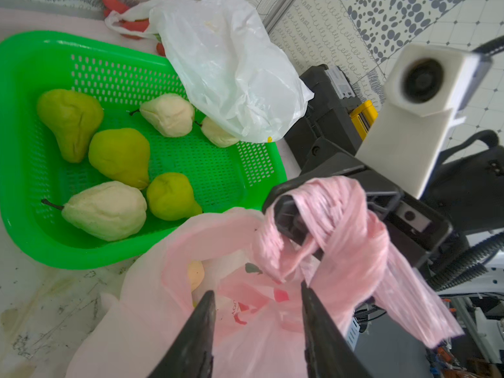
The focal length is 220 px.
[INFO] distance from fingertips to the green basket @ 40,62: 35.2 cm
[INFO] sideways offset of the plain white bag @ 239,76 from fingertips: Left by 3.7 cm
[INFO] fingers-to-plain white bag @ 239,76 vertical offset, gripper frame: Up by 6.2 cm
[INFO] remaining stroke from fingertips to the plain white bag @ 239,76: 36.7 cm
